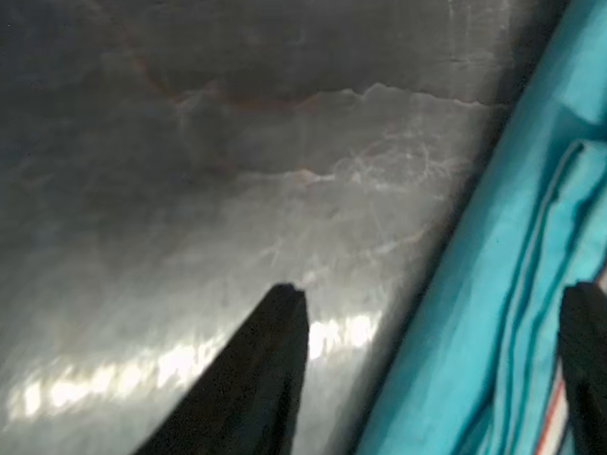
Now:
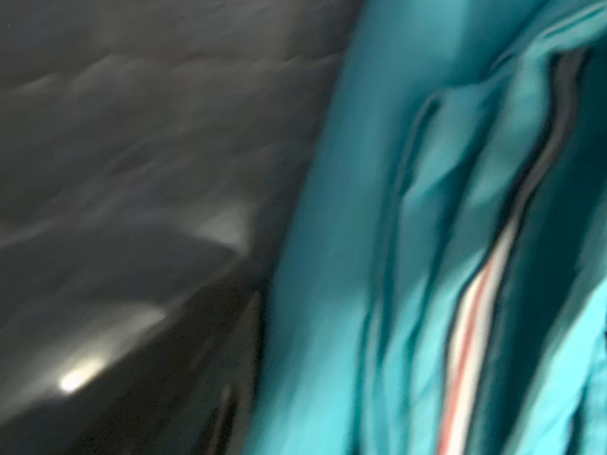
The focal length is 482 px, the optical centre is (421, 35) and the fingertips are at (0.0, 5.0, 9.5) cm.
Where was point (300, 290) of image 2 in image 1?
[468, 257]
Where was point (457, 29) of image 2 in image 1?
[599, 101]
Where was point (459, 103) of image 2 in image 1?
[593, 152]
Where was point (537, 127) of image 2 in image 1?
out of view
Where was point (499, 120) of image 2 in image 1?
out of view
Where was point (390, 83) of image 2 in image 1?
[547, 131]
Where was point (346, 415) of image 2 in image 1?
[486, 358]
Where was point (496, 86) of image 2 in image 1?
out of view
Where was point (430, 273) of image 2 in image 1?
[559, 270]
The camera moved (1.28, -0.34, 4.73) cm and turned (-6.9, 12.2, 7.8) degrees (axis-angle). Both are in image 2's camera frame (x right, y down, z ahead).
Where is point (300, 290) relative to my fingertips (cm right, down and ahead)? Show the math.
Match in image 1: (468, 257)
Lens distortion: small
Without the rotation = (468, 257) rotated by (6.9, -12.2, -7.8) degrees = (390, 188)
Shift in y = 188 - 290 = -102 px
Pixels from centre = 188 - 35 = 153 px
Depth = (focal length · move down - pixels from centre · move ahead) / shift = (482 · (-0.34) - 153 · 4.73) / (-102) = (-163.88 - 723.69) / (-102) = -887.57 / (-102) = 8.7 cm
Right of the camera ≈ -2.2 cm
Down from the camera ≈ 4.3 cm
From the fingertips = (right, down, depth) - fingertips = (-2.2, 4.3, 8.7) - (0.0, 5.0, 9.5) = (-2.2, -0.7, -0.8) cm
Between the fingers? maybe
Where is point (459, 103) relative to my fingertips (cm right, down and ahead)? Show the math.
Match in image 1: (593, 152)
Lens distortion: small
Without the rotation = (593, 152) rotated by (6.9, -12.2, -7.8) degrees = (491, 72)
Shift in x = 491 - 459 = 32 px
Pixels from centre = 491 - 421 = 70 px
Depth = (focal length · move right - pixels from centre · move ahead) / shift = (482 · 1.28 - 70 · 4.73) / 32 = (616.96 - 331.1) / 32 = 285.86 / 32 = 8.9 cm
Right of the camera = (x - centre x) · depth / focal length = (459 - 421) · 8.9 / 482 = 0.7 cm
Down from the camera = (y - centre y) · depth / focal length = (103 - 35) · 8.9 / 482 = 1.3 cm
From the fingertips = (right, down, depth) - fingertips = (0.7, 1.3, 8.9) - (0.0, 5.0, 9.5) = (0.7, -3.7, -0.6) cm
Between the fingers? no
